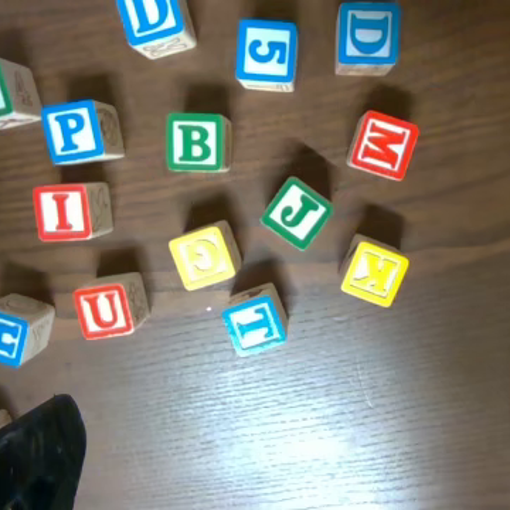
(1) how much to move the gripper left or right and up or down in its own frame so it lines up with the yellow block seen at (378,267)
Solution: right 43 mm, then down 42 mm
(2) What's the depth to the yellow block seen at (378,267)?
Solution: 256 mm
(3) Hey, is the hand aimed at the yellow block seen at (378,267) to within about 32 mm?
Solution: no
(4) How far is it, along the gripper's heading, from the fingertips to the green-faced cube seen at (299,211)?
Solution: 166 mm
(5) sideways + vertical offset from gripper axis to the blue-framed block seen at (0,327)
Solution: left 176 mm, then down 80 mm
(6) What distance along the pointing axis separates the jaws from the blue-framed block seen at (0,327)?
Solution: 151 mm
